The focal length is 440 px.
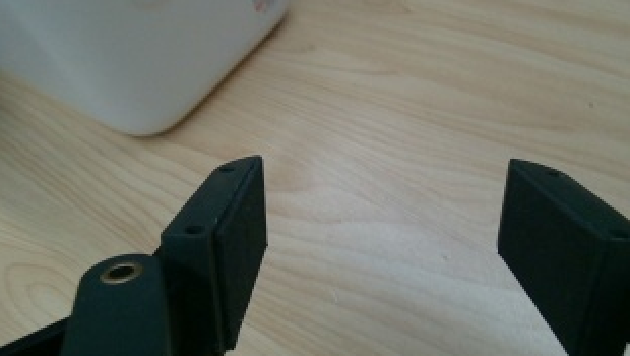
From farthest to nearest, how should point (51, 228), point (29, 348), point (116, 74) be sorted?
point (51, 228) → point (116, 74) → point (29, 348)

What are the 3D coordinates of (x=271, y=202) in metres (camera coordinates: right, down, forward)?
(-0.024, 0.014, 0.252)

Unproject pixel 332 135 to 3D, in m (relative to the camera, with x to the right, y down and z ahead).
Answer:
(0.011, -0.026, 0.271)

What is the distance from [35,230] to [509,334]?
0.265 meters

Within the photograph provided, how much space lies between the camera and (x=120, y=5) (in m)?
0.219

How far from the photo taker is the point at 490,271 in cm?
20.7

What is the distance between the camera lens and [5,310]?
0.245m

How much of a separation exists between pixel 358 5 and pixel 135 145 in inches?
7.56

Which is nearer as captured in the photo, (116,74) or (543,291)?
(543,291)

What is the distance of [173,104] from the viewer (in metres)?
0.275

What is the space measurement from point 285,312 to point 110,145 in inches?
6.66

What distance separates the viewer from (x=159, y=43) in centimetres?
24.6

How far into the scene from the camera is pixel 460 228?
221mm

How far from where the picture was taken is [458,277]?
20.8 centimetres

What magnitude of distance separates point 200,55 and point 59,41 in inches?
2.92

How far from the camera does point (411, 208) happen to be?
0.234 metres

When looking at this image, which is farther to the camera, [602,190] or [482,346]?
[602,190]

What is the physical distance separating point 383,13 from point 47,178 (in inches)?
10.06

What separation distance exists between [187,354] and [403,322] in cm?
14.4

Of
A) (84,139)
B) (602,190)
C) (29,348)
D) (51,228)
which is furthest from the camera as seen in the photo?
(84,139)

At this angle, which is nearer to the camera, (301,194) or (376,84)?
(301,194)

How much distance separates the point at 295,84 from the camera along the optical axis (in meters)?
0.301

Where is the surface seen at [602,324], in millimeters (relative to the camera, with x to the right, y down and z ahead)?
(49, 25, 71)
